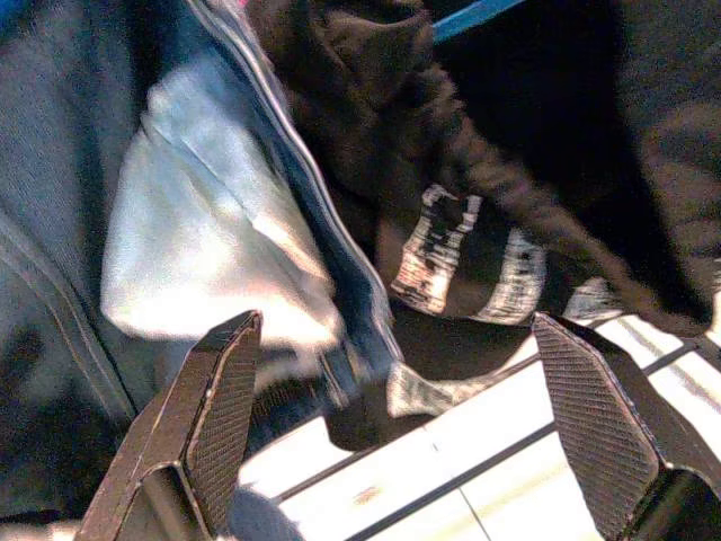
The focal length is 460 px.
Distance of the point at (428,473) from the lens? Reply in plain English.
The z-distance from the camera to the point at (428,473) is 31.9 in.

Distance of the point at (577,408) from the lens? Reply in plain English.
The z-distance from the camera to the point at (577,408) is 3.7 in.

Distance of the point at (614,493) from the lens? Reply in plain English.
The z-distance from the camera to the point at (614,493) is 3.1 in.

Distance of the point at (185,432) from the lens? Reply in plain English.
The z-distance from the camera to the point at (185,432) is 2.9 in.

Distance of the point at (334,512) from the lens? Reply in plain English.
The z-distance from the camera to the point at (334,512) is 31.9 in.

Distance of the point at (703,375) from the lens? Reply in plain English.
The z-distance from the camera to the point at (703,375) is 31.1 in.

